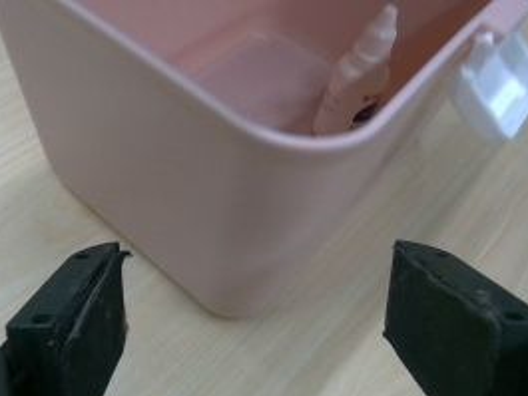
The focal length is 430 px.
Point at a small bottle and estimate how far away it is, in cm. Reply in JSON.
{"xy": [359, 74], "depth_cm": 22.4}
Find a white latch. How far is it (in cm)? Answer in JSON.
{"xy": [501, 84], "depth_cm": 14.2}
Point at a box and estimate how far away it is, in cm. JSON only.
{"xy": [182, 168], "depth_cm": 12.8}
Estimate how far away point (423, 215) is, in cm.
25.4
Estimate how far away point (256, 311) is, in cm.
20.3
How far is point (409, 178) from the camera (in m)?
0.270
